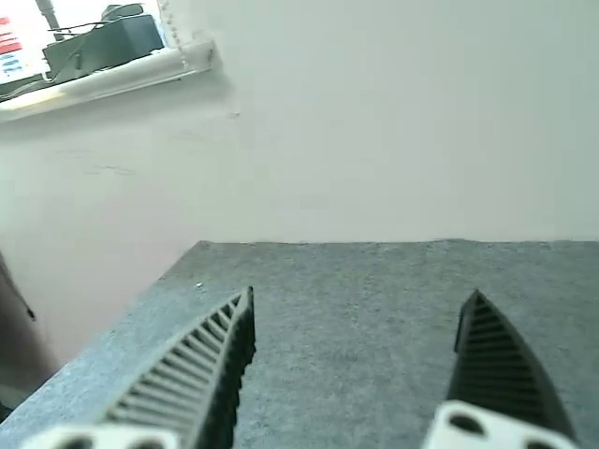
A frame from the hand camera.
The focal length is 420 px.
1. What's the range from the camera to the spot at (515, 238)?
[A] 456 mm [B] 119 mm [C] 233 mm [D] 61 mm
[A]
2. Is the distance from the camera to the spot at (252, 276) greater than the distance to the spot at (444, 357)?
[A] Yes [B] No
[A]
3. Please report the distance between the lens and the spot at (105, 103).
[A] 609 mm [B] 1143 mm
[A]
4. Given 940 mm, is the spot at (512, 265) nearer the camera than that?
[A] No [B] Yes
[B]
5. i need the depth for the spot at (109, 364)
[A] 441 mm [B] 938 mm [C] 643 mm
[A]
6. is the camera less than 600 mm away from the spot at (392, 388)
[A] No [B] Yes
[B]
